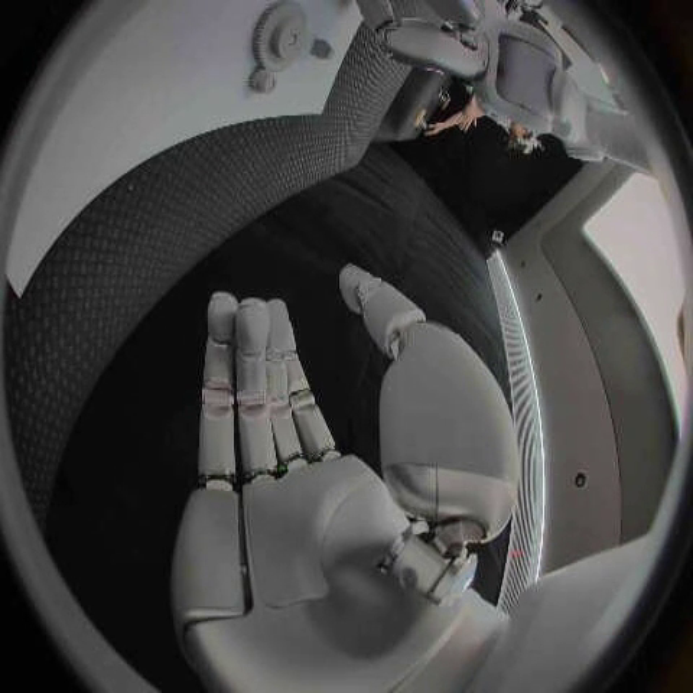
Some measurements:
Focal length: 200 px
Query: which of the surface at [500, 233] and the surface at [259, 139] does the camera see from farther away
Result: the surface at [500, 233]
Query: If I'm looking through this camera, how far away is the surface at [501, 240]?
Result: approx. 1.938 meters
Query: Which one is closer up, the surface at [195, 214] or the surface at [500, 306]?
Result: the surface at [195, 214]
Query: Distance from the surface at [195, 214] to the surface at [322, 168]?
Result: approx. 0.335 meters
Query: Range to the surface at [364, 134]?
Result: approx. 0.442 meters
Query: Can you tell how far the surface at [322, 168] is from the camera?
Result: approx. 0.386 meters
